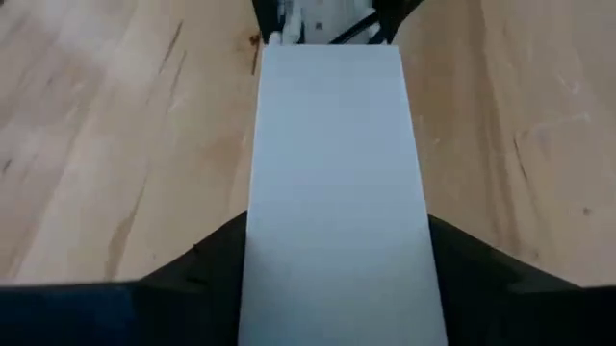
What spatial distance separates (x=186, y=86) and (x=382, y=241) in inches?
5.69

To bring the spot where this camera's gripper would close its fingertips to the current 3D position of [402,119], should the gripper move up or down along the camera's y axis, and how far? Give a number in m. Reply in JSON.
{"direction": "up", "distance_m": 0.035}

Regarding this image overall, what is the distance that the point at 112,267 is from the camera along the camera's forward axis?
0.13 metres

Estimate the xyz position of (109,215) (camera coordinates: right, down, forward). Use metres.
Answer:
(-0.087, 0.019, 0.137)

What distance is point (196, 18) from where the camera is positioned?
0.652ft

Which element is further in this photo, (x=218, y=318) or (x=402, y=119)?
(x=402, y=119)

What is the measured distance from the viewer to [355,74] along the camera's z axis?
100mm

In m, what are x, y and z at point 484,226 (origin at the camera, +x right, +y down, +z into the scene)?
(0.075, 0.022, 0.132)

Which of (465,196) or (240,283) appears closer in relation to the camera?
(240,283)

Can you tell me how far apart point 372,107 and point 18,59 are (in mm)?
224

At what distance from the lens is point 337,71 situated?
0.10m

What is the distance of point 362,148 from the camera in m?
0.09

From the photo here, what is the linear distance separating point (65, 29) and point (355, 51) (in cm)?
20.5

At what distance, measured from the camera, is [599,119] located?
0.493 feet

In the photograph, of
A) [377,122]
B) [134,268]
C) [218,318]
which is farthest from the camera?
[134,268]

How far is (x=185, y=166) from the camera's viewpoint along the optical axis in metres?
0.15

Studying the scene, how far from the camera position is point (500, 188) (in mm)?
139

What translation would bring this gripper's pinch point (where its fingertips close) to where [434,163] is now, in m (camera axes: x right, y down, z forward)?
(0.049, -0.023, 0.037)

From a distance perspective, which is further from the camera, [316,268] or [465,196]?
[465,196]

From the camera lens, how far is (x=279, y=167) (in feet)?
0.29

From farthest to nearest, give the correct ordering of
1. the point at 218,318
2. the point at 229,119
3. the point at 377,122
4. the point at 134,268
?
the point at 229,119 > the point at 134,268 > the point at 377,122 > the point at 218,318

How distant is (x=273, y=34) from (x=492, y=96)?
0.381 ft

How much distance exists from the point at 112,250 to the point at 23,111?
110mm

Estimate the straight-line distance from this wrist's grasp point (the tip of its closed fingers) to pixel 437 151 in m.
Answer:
0.07

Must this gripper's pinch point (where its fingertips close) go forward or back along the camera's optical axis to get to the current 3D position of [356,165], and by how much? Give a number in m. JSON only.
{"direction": "back", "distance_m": 0.022}

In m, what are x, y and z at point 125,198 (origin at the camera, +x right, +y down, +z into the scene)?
(-0.082, 0.011, 0.141)

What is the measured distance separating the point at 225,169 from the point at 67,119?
0.10 m
